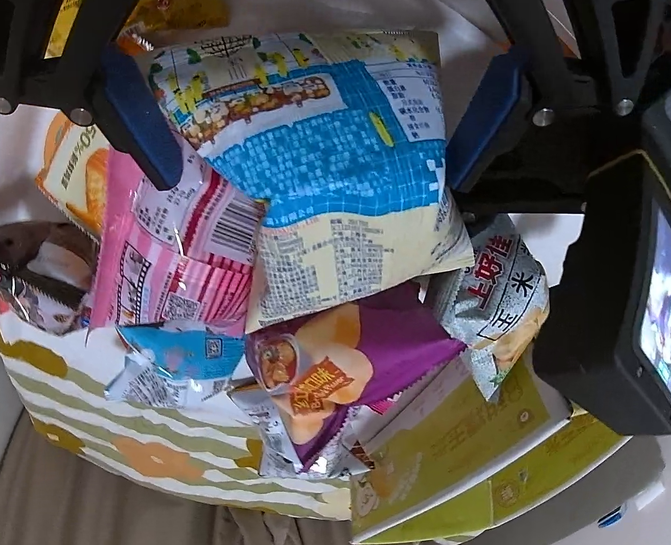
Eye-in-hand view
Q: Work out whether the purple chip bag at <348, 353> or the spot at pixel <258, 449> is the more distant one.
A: The spot at pixel <258, 449>
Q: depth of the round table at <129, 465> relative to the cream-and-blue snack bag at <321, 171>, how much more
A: ~614 mm
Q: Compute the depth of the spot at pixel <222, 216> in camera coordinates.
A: ~115 mm
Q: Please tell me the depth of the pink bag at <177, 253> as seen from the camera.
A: ~112 mm
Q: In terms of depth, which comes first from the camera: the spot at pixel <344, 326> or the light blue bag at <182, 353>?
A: The spot at pixel <344, 326>
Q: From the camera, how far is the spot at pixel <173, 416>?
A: ~575 mm
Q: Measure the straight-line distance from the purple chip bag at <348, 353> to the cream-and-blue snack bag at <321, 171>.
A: ~70 mm
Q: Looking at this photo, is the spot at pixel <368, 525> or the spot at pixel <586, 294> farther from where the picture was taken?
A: The spot at pixel <368, 525>
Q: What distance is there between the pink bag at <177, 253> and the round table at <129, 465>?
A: ~992 mm
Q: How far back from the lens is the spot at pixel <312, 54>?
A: ~89 mm
